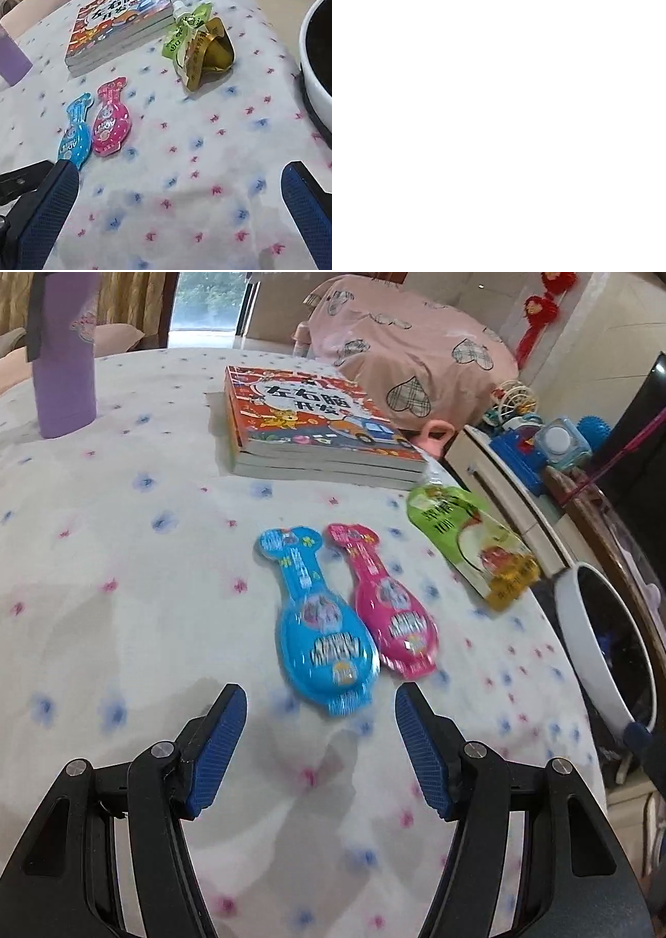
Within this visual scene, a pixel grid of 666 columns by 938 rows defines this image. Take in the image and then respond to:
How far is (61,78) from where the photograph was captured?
0.398 meters

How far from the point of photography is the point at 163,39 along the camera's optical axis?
1.084ft

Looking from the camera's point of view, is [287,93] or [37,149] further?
[37,149]

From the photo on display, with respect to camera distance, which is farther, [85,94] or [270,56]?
[85,94]

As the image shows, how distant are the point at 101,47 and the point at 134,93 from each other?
101mm

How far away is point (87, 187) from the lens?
0.245 meters

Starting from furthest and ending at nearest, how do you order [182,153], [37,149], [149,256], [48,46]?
[48,46], [37,149], [182,153], [149,256]

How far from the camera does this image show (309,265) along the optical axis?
0.432 ft

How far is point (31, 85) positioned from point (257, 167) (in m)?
0.388

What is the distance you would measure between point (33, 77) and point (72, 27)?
0.135 metres

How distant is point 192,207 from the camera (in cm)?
19.0

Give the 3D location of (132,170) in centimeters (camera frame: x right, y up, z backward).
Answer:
(-2.7, -2.9, -23.5)

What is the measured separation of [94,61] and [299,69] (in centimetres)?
25.2

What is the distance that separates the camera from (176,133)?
237 millimetres

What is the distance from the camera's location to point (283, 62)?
221mm

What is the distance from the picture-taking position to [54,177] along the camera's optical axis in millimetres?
102

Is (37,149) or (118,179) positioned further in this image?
(37,149)

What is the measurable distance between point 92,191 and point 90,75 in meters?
0.176

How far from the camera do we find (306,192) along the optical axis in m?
0.093

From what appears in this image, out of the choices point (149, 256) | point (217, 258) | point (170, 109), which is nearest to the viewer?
point (217, 258)

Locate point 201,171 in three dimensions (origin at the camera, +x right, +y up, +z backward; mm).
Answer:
(25, -25, -204)

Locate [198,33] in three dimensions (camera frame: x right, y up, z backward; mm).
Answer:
(26, 83, -230)

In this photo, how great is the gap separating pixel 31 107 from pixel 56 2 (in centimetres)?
133.4
